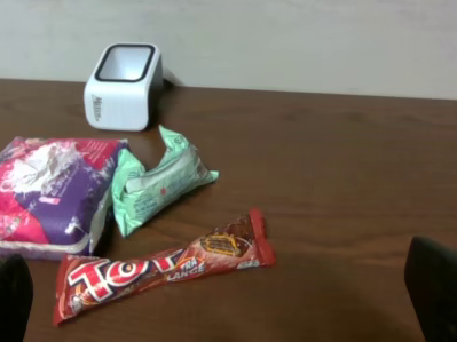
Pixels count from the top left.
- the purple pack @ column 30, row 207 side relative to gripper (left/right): Left.
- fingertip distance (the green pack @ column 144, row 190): 239 mm.
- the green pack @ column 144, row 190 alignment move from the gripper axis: 57 mm left / 102 mm down.
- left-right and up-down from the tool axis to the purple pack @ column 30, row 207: 140 mm left / 94 mm down.
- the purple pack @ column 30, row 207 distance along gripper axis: 168 mm.
